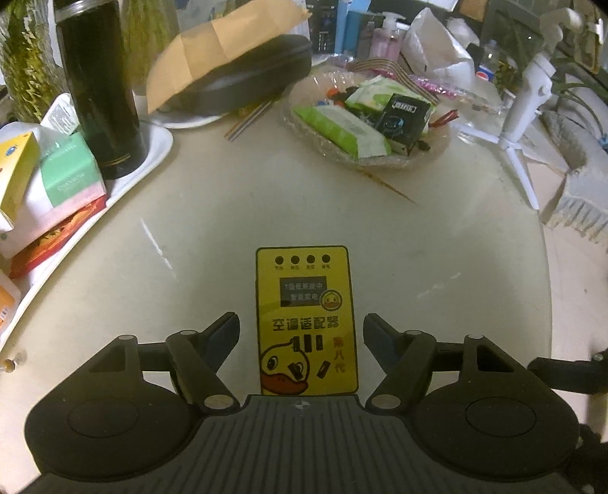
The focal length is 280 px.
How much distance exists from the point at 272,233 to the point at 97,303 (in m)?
0.16

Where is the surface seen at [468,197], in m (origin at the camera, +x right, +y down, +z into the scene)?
(0.199, -0.067, 0.290)

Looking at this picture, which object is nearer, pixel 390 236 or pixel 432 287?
pixel 432 287

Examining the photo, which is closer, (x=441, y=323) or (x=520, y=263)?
(x=441, y=323)

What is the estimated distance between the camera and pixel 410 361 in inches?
3.10

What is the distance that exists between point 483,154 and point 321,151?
0.901 feet

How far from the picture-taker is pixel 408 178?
0.962 feet

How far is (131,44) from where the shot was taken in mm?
308

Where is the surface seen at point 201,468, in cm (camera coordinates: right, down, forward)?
(-1.8, 4.0, 3.9)

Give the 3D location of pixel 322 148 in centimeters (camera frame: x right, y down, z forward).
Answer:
(2.2, -11.5, 29.3)

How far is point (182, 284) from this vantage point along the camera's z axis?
0.661 ft

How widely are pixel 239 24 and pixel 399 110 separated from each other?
22.0 cm

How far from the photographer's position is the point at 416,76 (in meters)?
0.42

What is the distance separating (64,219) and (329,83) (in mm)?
395

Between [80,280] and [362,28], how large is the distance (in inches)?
23.84

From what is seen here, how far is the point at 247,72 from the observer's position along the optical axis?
27.7 cm

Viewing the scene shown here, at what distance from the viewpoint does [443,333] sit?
0.640ft

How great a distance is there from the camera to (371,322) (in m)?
0.13

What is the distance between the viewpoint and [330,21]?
43.5 cm

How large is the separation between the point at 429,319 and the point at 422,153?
202 mm

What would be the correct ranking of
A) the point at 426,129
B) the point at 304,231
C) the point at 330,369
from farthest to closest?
the point at 426,129 → the point at 304,231 → the point at 330,369

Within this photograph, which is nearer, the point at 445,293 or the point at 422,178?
the point at 445,293

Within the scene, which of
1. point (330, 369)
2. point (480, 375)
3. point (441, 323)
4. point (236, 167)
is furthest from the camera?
point (236, 167)
